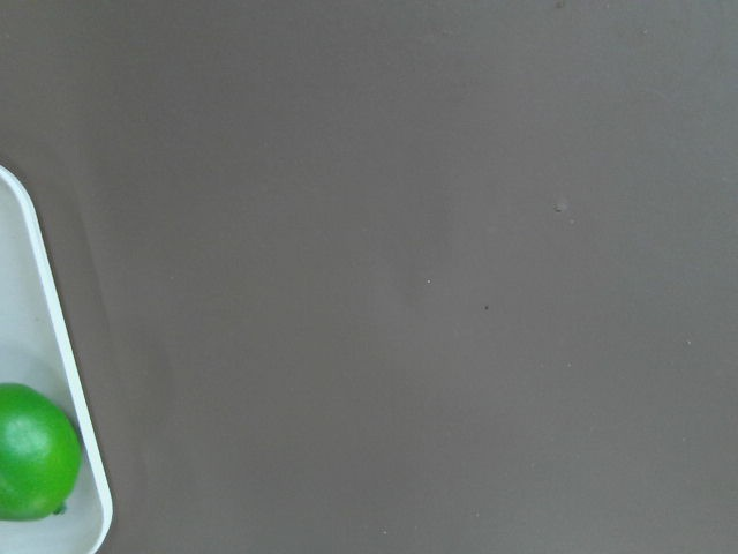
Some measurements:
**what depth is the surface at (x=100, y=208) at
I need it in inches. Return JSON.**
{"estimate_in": 10.6}

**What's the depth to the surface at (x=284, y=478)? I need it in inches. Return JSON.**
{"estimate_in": 11.3}

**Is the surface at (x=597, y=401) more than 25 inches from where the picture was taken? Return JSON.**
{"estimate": false}

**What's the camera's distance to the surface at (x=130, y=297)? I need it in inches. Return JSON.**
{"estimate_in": 10.9}

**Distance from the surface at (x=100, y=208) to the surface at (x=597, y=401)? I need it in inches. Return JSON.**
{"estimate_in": 10.7}

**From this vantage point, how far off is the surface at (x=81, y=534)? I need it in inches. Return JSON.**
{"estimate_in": 11.5}

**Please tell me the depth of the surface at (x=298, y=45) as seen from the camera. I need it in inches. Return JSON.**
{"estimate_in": 10.0}

